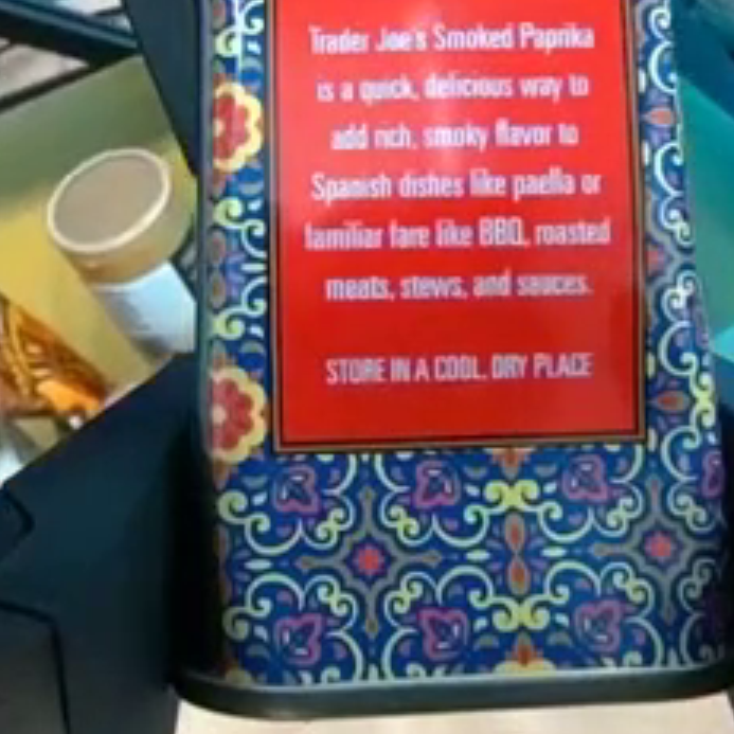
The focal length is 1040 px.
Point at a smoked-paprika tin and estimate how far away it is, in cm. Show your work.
Position in the image: (462, 430)
Opposite edges: (202, 222), (688, 209)
Apparent span = √((688 - 202)² + (222 - 209)²) = 486 px
Actual span ≈ 3.8 cm
Distance = focal length × actual span / apparent span = 1040 × 3.8 / 486 = 8.1 cm
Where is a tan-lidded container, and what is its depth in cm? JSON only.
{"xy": [122, 208], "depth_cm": 44.2}
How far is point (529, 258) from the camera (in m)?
0.079
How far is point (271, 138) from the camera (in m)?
0.081
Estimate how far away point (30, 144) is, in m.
0.601
